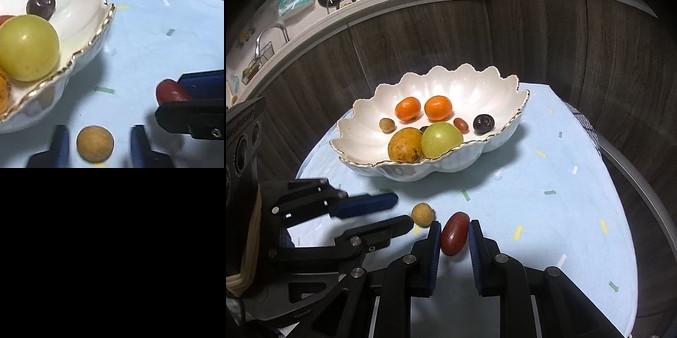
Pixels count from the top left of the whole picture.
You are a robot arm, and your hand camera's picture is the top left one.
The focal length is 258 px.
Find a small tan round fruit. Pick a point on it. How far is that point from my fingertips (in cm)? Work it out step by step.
Where the fingertips would meet: pixel (99, 133), depth ≈ 13.1 cm
Small tan round fruit: pixel (95, 143), depth ≈ 14.6 cm
Ahead = object depth - fingertip depth = 14.6 - 13.1 = 1.5 cm
Right of the fingertips ≈ -0.2 cm
Down from the fingertips ≈ 1.0 cm
Total distance = √(ahead² + right² + down²) = √(1.5² + (-0.2)² + 1.0²) = 1.8 cm
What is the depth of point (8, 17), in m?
0.225
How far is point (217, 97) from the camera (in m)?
0.135
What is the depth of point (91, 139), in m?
0.147
